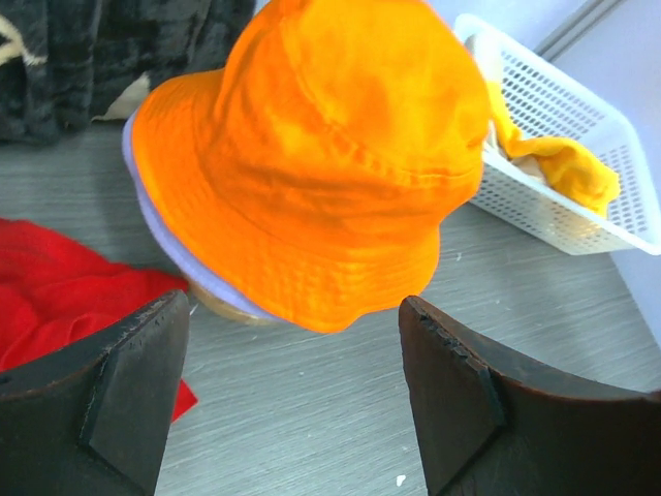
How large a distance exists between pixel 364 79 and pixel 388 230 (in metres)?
0.09

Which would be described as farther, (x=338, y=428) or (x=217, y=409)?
(x=338, y=428)

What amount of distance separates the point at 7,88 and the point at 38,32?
52mm

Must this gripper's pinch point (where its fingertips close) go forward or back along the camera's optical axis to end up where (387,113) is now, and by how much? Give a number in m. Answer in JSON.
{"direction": "forward", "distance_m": 0.062}

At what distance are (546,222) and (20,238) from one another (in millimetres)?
588

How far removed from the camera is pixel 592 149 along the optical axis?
2.414ft

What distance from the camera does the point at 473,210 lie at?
616 millimetres

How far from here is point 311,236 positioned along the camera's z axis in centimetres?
25.7

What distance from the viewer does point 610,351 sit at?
2.059 feet

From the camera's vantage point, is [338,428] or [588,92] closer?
[338,428]

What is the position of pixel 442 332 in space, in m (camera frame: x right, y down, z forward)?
(0.026, 0.020, 0.107)

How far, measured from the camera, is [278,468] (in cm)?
35.6

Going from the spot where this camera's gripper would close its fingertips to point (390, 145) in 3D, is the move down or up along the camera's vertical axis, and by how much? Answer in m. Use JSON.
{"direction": "up", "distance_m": 0.067}

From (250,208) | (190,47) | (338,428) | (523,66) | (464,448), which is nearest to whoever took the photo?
(464,448)

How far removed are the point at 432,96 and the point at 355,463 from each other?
1.021 ft

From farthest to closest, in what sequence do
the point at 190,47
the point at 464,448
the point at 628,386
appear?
the point at 628,386 → the point at 190,47 → the point at 464,448

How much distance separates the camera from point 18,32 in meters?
0.24

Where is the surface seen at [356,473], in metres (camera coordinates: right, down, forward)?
(0.022, 0.196, 0.386)

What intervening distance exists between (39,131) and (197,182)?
158 mm

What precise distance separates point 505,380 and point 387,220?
17.2 centimetres

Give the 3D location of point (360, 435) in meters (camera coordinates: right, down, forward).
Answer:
(0.027, 0.169, 0.402)

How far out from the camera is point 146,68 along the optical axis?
340 millimetres

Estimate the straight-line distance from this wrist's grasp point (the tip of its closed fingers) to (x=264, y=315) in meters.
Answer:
0.14

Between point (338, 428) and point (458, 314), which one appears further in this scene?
point (458, 314)

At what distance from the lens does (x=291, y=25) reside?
21.5 cm

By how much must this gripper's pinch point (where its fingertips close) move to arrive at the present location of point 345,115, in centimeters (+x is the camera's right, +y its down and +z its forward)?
(2.0, -8.2, 6.7)

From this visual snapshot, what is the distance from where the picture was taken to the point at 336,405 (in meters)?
0.40
